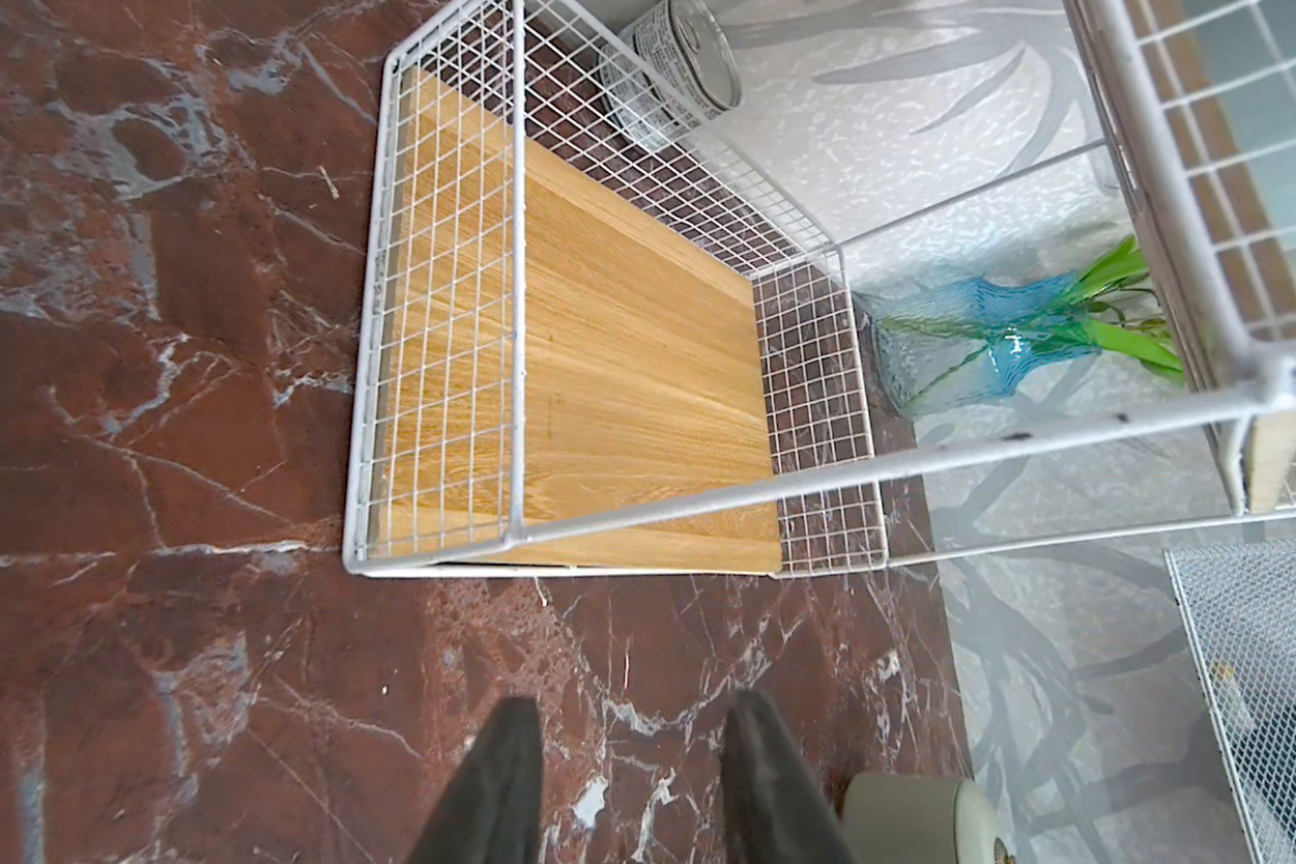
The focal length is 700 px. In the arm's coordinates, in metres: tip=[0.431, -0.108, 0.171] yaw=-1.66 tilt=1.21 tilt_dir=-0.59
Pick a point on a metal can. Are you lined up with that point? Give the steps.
Metal can: pixel (674, 36)
Spot straight below the gripper: (156, 731)
Gap right in the picture: about 0.148 m
Gap up in the picture: about 0.331 m
Picture right, in the arm's axes = (cos(yaw), sin(yaw)) = (cos(-1.66), sin(-1.66)) = (-0.089, -0.996)
Picture up, in the arm's axes = (-sin(yaw), cos(yaw)) = (0.996, -0.089)
Move = gap right * picture right + gap up * picture up = 0.148 * (-0.089, -0.996) + 0.331 * (0.996, -0.089) = (0.317, -0.177) m
New position = tip + move = (0.431, -0.108) + (0.317, -0.177) = (0.748, -0.285) m
Distance to move = sqrt(0.317^2 + (-0.177)^2) = 0.363 m
Lined up (within 0.02 m)? 0.363 >= 0.02, so no
